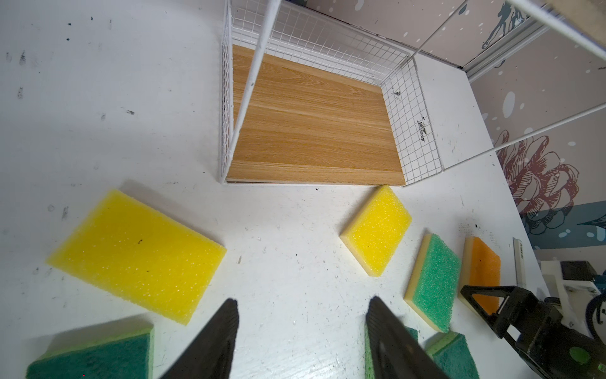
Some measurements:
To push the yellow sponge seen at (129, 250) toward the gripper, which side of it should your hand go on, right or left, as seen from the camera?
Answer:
left
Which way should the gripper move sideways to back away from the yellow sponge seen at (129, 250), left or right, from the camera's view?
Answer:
right
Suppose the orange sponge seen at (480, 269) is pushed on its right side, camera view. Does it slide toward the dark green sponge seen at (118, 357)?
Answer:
yes
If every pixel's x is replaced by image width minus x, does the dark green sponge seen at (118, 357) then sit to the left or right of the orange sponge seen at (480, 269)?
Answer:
right
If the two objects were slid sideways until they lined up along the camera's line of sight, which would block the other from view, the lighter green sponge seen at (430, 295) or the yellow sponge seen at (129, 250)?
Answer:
the yellow sponge
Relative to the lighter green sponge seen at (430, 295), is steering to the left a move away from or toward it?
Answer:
away from
